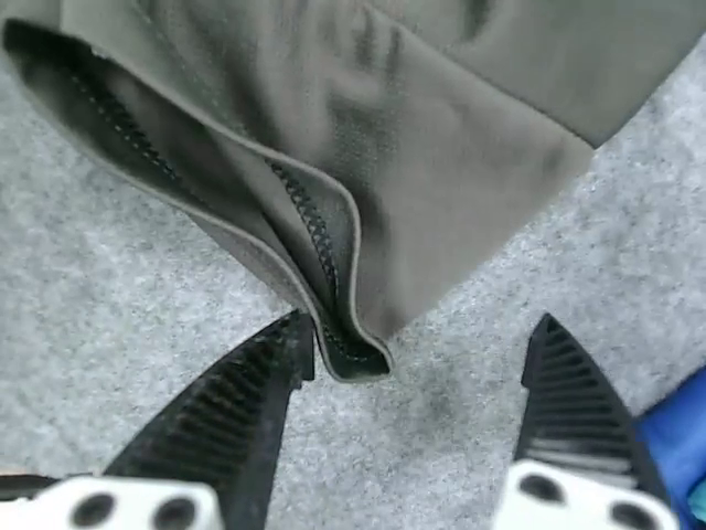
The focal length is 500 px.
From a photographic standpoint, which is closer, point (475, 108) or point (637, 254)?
point (475, 108)

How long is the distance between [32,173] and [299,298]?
0.251 ft

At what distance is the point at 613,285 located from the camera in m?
0.157

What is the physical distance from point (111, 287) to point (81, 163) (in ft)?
0.115

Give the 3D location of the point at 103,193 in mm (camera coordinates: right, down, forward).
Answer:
(-65, -17, 134)

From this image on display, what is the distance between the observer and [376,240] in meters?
0.143

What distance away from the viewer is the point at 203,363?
0.503 feet

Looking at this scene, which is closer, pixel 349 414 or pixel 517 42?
pixel 517 42

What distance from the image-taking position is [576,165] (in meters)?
0.143

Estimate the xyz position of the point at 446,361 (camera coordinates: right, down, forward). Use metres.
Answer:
(0.032, 0.033, 0.161)

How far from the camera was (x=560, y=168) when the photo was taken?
14.2cm

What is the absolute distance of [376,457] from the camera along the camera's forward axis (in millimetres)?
171

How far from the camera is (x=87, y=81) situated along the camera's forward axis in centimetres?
11.9

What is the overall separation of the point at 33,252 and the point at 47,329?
0.077 feet

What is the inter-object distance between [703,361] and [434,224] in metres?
0.108

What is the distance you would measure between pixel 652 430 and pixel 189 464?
0.503ft

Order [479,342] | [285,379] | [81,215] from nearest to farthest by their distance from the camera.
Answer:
1. [285,379]
2. [81,215]
3. [479,342]

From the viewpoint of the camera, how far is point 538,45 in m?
0.132

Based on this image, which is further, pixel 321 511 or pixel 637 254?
pixel 321 511

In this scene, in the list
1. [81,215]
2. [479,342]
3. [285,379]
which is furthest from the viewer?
[479,342]

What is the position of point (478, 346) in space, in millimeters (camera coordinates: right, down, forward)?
(42, 28, 160)

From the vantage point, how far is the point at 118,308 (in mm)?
145

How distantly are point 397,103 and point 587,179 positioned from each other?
0.061 m
